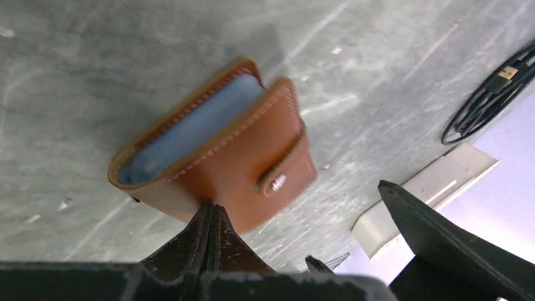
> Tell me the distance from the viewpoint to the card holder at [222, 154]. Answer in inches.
4.6 in.
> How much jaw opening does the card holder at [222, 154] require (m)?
0.072 m.
